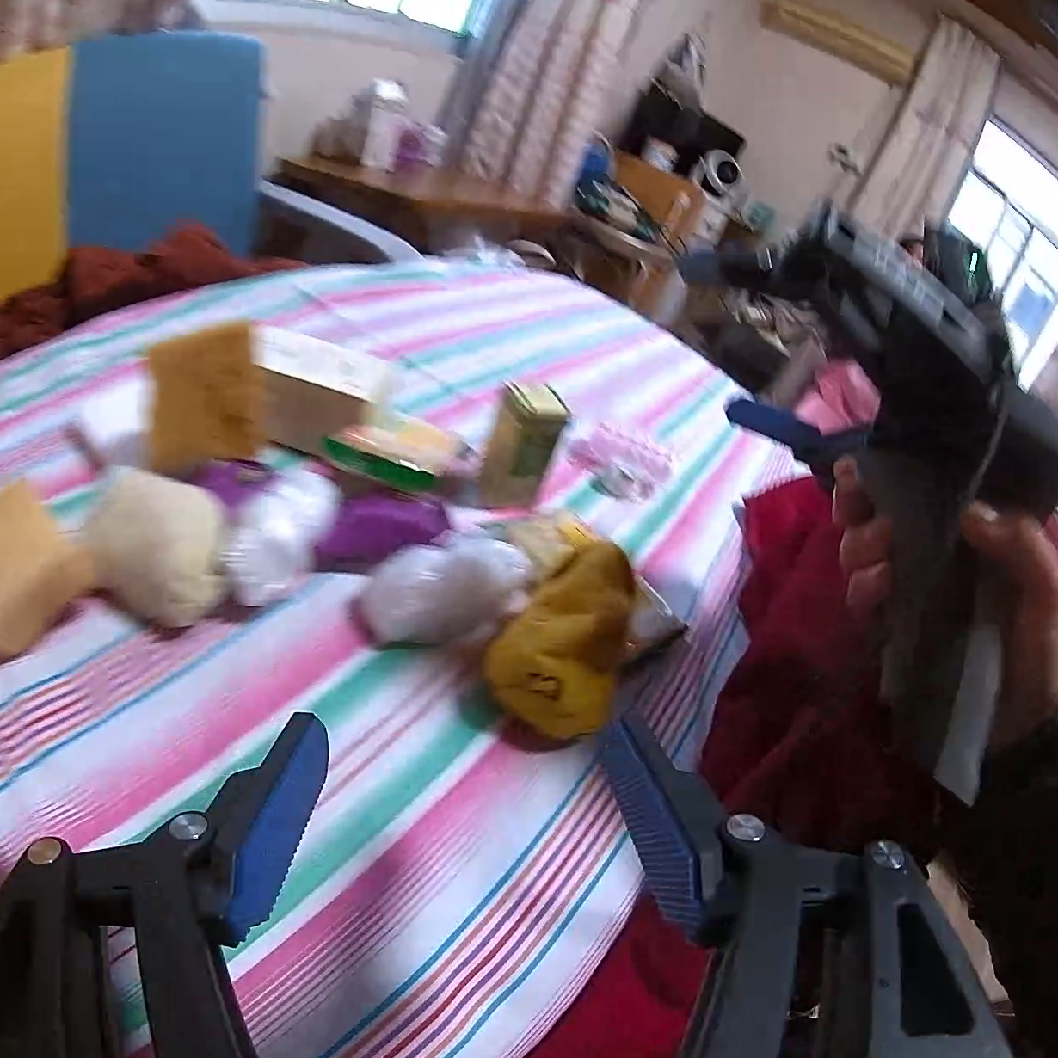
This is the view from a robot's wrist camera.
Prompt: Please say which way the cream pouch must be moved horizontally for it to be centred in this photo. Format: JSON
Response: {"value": "right"}

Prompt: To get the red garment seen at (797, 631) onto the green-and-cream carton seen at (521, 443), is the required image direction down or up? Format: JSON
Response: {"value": "up"}

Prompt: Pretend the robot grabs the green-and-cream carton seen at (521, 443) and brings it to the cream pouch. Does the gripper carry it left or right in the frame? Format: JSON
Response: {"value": "left"}

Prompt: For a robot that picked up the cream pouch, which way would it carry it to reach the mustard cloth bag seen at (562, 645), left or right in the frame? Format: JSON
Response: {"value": "right"}

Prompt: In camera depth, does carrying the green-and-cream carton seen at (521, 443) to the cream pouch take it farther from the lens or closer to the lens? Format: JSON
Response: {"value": "closer"}

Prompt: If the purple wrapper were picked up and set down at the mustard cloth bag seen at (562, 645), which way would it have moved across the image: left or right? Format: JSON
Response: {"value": "right"}

